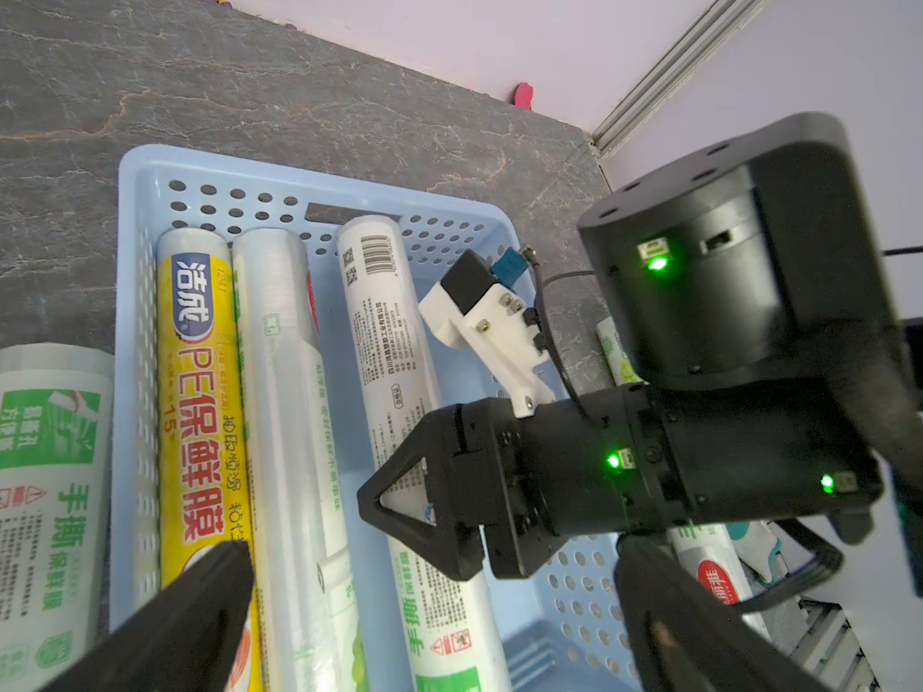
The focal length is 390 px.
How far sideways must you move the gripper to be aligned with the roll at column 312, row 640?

5.3 cm left

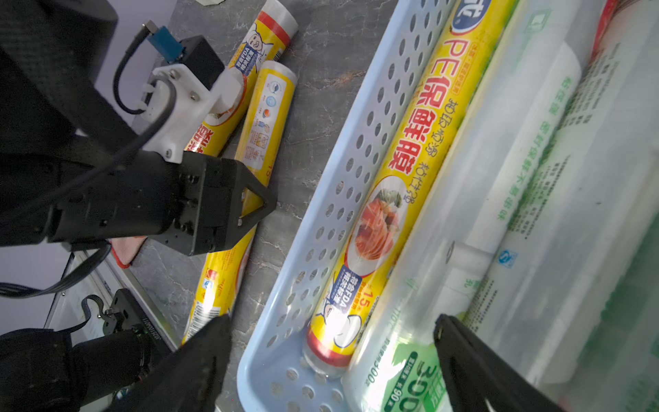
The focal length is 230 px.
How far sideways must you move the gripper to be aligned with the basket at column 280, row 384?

3.3 cm left

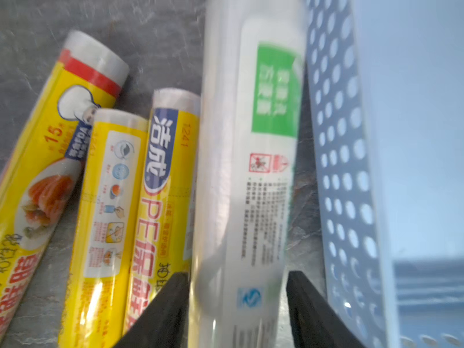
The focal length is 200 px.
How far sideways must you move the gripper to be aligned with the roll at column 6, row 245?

15.3 cm left

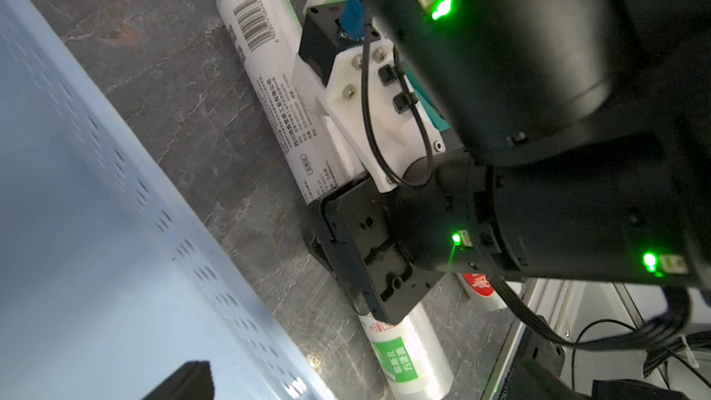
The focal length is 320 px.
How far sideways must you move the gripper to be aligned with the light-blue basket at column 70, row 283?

14.7 cm left

